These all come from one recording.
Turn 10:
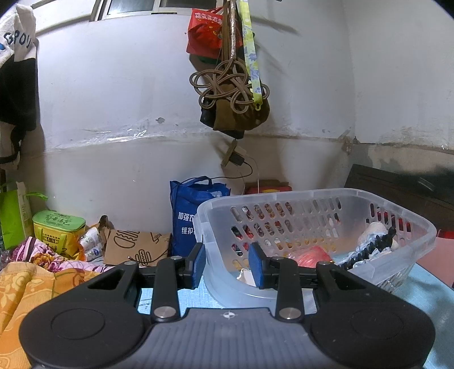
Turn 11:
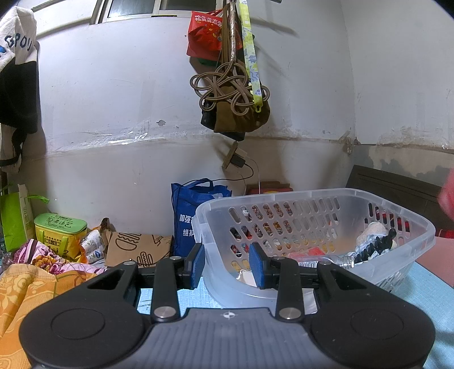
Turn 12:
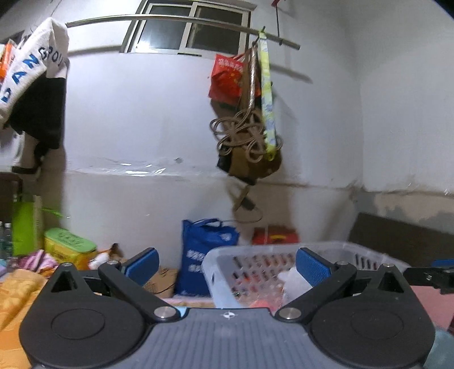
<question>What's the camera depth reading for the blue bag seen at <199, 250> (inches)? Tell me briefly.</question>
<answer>That's 36.4 in.</answer>
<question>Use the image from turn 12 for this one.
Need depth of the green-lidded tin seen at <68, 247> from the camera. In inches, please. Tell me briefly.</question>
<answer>Somewhere near 29.9 in.</answer>
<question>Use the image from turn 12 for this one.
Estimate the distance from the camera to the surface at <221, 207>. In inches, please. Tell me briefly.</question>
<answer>Estimated at 42.1 in.</answer>
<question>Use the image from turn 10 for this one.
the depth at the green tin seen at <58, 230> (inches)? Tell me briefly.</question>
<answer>Approximately 27.9 in.</answer>
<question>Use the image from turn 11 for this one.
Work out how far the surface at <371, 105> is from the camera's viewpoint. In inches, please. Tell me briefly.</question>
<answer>Approximately 39.1 in.</answer>
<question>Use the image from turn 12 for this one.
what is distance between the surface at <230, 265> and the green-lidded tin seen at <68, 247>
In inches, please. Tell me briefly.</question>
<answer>34.2 in</answer>
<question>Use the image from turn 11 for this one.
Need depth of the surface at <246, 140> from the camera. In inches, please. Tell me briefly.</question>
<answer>Estimated at 40.4 in.</answer>
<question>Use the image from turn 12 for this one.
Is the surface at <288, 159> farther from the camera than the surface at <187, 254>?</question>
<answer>Yes.</answer>
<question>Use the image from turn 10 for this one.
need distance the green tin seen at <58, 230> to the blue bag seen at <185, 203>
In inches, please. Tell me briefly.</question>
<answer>~24.1 in</answer>
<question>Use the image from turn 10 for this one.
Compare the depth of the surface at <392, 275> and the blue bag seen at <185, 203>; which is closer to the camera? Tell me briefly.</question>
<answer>The surface at <392, 275>, it seems.</answer>
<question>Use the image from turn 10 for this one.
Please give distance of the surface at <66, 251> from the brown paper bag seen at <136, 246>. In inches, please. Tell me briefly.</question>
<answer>Roughly 13.8 in in a straight line.</answer>
